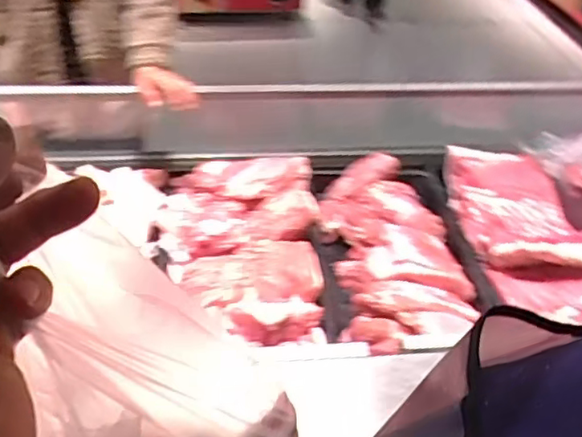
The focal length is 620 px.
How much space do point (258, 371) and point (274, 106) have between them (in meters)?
0.749

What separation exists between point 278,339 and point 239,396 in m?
0.306

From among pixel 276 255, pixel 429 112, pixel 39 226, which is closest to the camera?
pixel 39 226

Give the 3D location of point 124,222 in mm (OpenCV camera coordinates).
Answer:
(-336, 7, 1235)

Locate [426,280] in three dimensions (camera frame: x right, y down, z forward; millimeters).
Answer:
(259, 119, 1184)

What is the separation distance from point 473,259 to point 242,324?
501 millimetres

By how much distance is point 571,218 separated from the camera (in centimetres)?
135.9

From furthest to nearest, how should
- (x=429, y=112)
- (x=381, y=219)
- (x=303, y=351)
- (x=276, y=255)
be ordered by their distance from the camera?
(x=429, y=112)
(x=381, y=219)
(x=276, y=255)
(x=303, y=351)

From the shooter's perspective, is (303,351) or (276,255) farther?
(276,255)

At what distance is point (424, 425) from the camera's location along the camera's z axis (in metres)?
0.307

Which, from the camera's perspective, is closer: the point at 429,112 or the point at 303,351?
the point at 303,351

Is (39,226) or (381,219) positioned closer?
(39,226)

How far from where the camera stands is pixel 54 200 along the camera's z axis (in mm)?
218

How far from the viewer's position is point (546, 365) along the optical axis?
322 mm

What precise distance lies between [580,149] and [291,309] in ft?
2.664

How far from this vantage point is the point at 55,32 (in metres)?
1.263

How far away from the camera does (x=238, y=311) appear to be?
3.522ft

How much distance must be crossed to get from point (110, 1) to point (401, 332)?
0.884m

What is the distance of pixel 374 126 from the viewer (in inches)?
58.05

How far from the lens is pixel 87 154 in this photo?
1.468 metres

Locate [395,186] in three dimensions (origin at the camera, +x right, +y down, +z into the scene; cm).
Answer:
(23.4, -7.1, 139.1)

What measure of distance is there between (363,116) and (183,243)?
1.733 feet

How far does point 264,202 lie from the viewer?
52.49 inches
